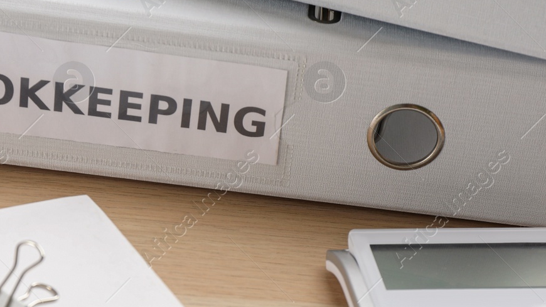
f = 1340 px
The folder metal ring hole at [405, 136] sits 0.527m from the camera.
Seen from the camera, the bookkeeping label at [86, 93] lies at a depth of 0.515m.
Going straight from the bookkeeping label at [86, 93] to the folder metal ring hole at [405, 136] covers 0.127m.
The distance separating the spot at [408, 257] and the white lever arch folder at [202, 87] is roughly 0.101m.
The depth of the calculator display screen at [479, 265] is 0.493m.
The camera's distance to the spot at [408, 257] comes out to 0.493m.
Measured in 3D, the distance from the calculator display screen at [479, 265] to the spot at [215, 160] is 0.110m.
The z-distance from the camera to the white lever arch folder at [202, 87] is 0.510m.
